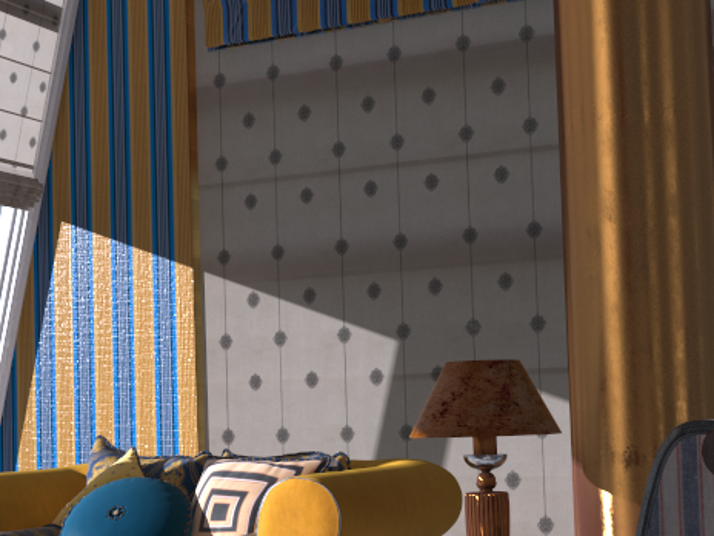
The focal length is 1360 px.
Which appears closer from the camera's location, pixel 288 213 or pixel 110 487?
pixel 110 487

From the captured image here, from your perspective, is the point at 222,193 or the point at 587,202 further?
the point at 222,193

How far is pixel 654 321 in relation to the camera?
13.6 feet

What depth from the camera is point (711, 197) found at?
4.26 meters

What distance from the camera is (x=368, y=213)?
21.5ft

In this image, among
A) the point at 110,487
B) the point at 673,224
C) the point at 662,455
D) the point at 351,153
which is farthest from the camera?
the point at 351,153

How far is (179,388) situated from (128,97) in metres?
1.56

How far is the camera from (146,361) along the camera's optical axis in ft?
23.0

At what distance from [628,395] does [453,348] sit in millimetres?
2222

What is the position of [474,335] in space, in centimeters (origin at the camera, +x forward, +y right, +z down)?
(629, 54, 31)

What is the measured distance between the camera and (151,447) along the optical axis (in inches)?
273

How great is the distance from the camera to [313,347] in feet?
21.8

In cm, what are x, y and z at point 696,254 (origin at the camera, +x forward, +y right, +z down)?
(419, 104, -4)

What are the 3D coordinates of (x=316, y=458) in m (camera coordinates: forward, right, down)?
(4.81, -0.14, 0.67)

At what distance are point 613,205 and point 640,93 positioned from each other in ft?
1.16

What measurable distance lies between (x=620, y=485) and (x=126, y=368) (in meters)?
3.54

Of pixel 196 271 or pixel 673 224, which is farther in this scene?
pixel 196 271

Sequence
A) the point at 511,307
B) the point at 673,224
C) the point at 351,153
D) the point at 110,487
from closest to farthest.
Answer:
the point at 673,224 < the point at 110,487 < the point at 511,307 < the point at 351,153

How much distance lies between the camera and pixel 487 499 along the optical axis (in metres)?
3.91

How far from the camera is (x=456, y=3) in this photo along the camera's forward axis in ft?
21.0

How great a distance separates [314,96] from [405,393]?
1535mm

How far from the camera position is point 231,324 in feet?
22.4

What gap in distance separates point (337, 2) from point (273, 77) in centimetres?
51
